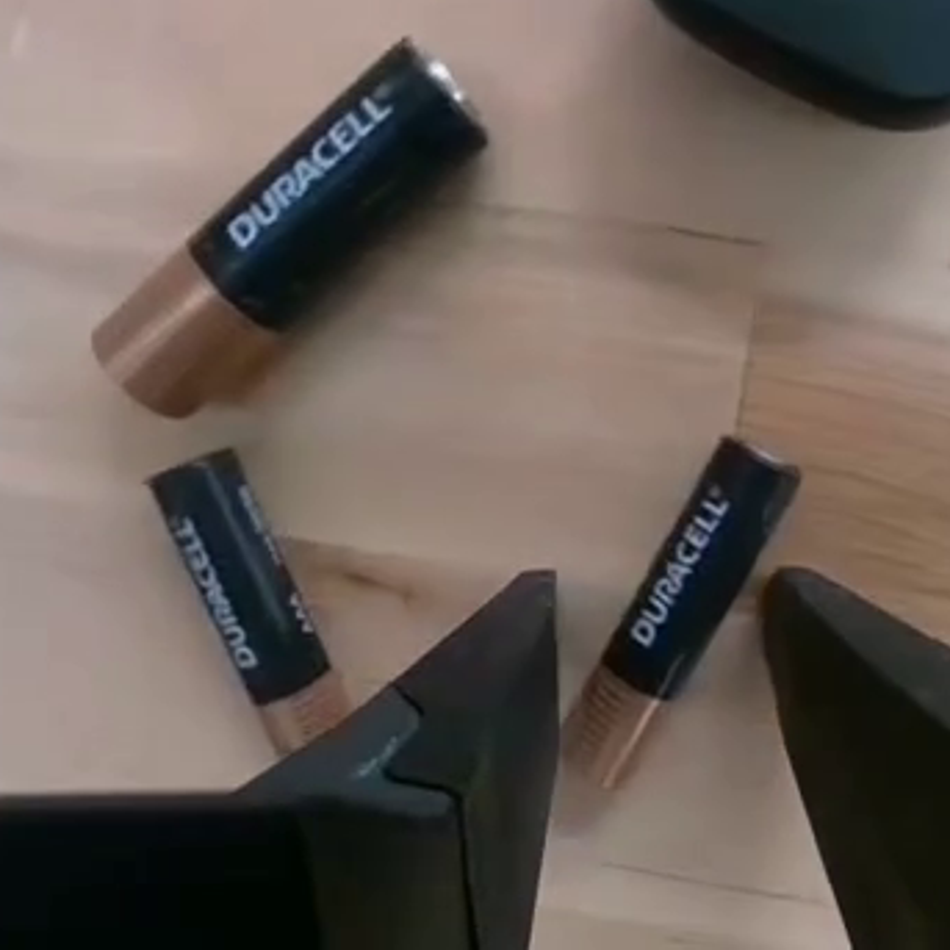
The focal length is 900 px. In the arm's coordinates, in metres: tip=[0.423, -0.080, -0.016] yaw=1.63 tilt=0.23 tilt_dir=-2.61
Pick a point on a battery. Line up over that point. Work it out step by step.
Battery: pixel (186, 344)
Spot straight below the gripper: (681, 606)
Gap right in the picture ≈ -0.053 m
Gap up in the picture ≈ 0.031 m
Picture right, in the arm's axes = (cos(yaw), sin(yaw)) = (cos(1.63), sin(1.63)) = (-0.059, 0.998)
Picture up, in the arm's axes = (-sin(yaw), cos(yaw)) = (-0.998, -0.059)
Move = gap right · picture right + gap up · picture up = -0.053 · (-0.059, 0.998) + 0.031 · (-0.998, -0.059) = (-0.028, -0.055) m
Target = tip + move = (0.423, -0.080) + (-0.028, -0.055) = (0.395, -0.135) m
Length of the move = √((-0.028)² + (-0.055)²) = 0.062 m
Lined up to begin with (within 0.02 m)? 0.062 ≥ 0.02, so no
